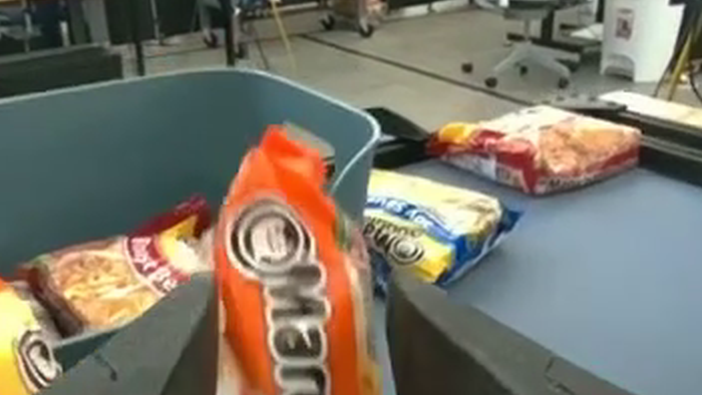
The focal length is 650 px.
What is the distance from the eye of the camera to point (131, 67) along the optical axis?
11.124ft

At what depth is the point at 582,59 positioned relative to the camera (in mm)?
4174

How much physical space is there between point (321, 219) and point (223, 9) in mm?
3505

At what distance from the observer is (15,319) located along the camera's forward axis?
0.540ft

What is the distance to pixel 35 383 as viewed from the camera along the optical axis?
158mm

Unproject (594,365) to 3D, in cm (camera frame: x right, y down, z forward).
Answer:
(11.2, 7.9, 32.9)

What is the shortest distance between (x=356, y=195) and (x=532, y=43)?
4301 millimetres

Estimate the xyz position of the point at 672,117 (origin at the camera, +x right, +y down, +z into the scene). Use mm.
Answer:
(292, -75, 651)

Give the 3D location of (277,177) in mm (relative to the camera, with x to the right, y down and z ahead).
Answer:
(-13, -3, 112)

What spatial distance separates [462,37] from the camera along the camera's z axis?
5.041m

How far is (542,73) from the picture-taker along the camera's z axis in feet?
13.213

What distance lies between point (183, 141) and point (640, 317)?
0.270 meters

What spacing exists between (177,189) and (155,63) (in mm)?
3563

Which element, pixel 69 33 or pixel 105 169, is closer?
pixel 105 169

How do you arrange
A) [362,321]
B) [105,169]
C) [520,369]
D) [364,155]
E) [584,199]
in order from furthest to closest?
[584,199] > [105,169] > [364,155] > [362,321] > [520,369]

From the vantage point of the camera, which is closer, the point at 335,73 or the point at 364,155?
the point at 364,155

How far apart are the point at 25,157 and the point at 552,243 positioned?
12.92 inches

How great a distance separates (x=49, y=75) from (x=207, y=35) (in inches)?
93.68

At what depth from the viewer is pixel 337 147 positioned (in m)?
0.311

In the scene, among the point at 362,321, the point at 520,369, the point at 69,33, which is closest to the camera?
the point at 520,369

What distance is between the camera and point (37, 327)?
17.1cm

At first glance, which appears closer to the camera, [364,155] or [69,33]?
[364,155]

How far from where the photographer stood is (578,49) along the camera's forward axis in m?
4.150
